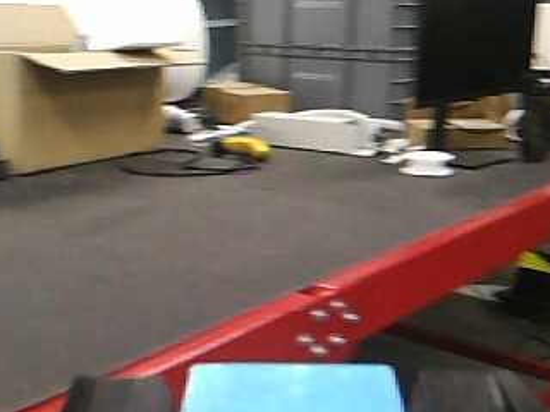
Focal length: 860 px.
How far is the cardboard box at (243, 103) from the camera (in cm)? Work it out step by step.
Actual span: about 24.0 cm
Endpoints: (205, 103), (291, 103)
Apparent span = 291 - 205 = 86 px
Distance from the camera = focal length * actual span / apparent span = 860 * 24.0 / 86 = 240.0 cm
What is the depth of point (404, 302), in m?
1.261
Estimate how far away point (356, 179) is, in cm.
175.5
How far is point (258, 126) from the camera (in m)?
2.137
